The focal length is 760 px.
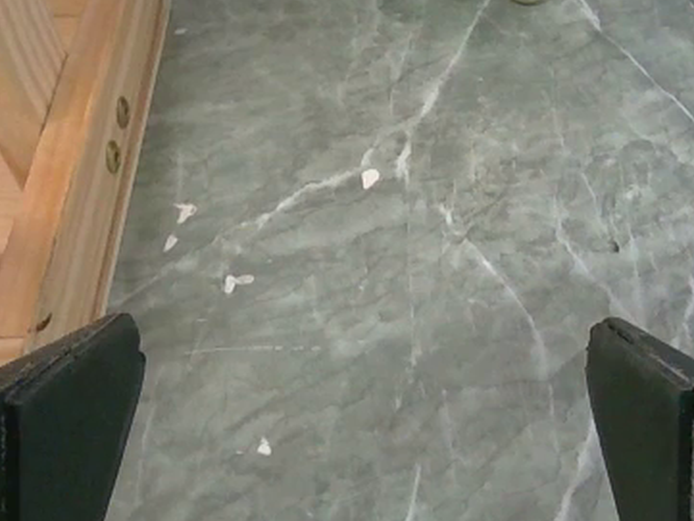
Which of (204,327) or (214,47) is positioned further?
(214,47)

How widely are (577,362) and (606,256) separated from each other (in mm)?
50

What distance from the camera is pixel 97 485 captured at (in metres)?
0.131

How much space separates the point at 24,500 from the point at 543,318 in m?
0.211

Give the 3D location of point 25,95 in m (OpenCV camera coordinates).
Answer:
(-0.109, -0.056, 0.261)

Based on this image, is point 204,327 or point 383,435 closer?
point 383,435

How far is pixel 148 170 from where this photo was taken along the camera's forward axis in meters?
0.327

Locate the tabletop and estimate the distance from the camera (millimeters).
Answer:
[493,266], 294 millimeters

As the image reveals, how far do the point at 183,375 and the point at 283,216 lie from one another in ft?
0.254

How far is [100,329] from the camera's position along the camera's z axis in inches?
5.31

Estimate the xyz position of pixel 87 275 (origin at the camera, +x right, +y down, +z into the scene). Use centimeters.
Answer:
(-9.0, 0.5, 26.7)

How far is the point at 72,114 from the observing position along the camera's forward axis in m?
0.273

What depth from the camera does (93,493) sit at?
13.0cm

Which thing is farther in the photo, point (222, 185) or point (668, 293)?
point (222, 185)

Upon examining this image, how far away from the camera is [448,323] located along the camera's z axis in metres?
0.280

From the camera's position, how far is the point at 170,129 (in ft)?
1.114

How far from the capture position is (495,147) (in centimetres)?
33.0

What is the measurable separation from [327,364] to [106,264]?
9.1 centimetres
